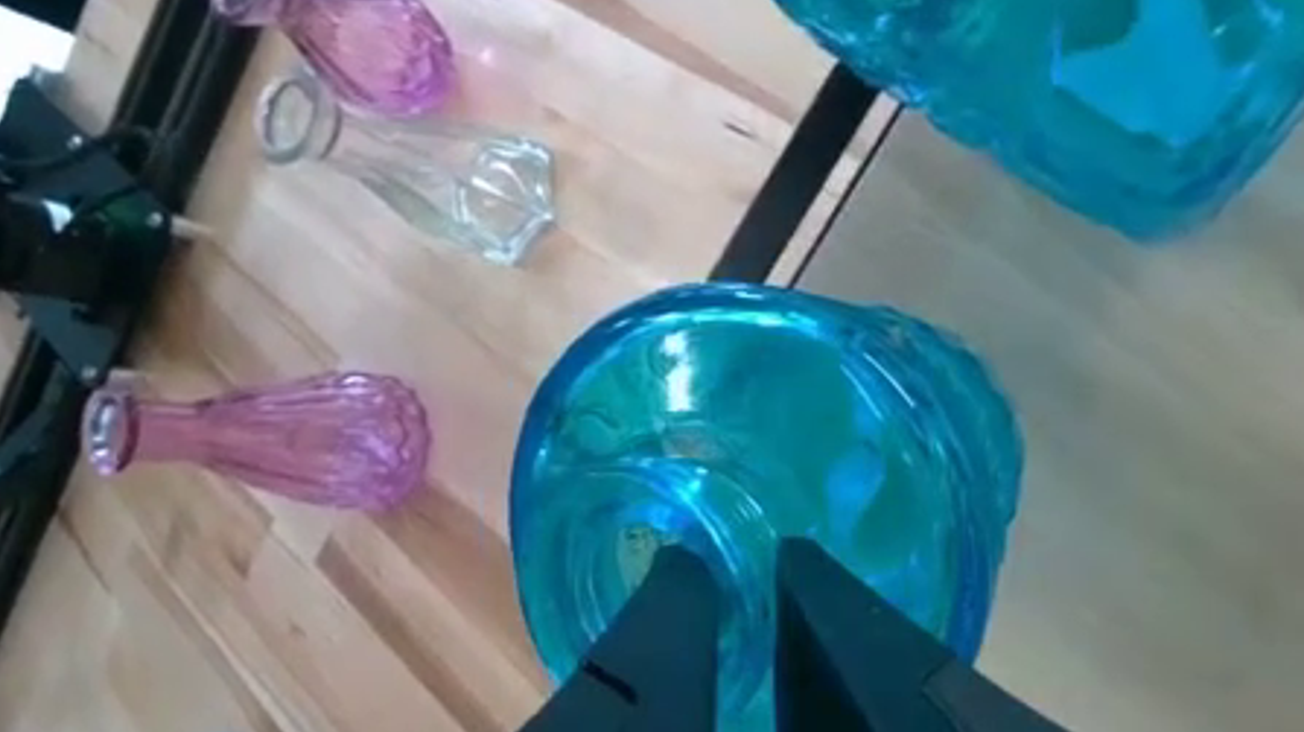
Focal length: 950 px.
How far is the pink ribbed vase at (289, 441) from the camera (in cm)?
41.4
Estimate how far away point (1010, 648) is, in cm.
19.3
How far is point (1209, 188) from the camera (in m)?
0.107
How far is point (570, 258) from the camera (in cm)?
43.2
